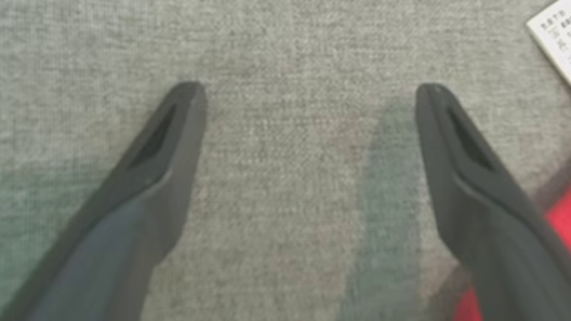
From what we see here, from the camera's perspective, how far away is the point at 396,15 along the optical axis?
4.16 inches

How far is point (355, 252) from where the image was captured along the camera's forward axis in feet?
0.333

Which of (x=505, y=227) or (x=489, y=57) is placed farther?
(x=489, y=57)

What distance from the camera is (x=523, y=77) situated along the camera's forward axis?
4.60 inches

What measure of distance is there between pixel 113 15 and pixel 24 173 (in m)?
0.028

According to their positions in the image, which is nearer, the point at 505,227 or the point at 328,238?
the point at 505,227

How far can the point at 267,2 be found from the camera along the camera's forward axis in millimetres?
96

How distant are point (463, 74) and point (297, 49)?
38 mm

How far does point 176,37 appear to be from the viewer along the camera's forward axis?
9.0 centimetres

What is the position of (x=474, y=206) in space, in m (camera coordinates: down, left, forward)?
(0.007, -0.028, 0.080)

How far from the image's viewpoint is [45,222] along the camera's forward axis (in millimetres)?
83

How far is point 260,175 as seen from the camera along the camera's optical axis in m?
0.095

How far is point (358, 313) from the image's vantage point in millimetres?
101

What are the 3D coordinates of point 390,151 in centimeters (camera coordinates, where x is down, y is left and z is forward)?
(-0.2, -2.0, 10.4)

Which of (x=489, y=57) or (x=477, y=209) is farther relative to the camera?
(x=489, y=57)

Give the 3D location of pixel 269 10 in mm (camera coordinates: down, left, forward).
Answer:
(-28, 3, 96)

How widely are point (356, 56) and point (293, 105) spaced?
17 mm

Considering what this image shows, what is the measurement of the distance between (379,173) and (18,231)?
0.062m

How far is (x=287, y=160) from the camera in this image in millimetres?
97

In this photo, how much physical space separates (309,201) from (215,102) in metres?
0.025

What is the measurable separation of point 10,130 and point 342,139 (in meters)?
0.056
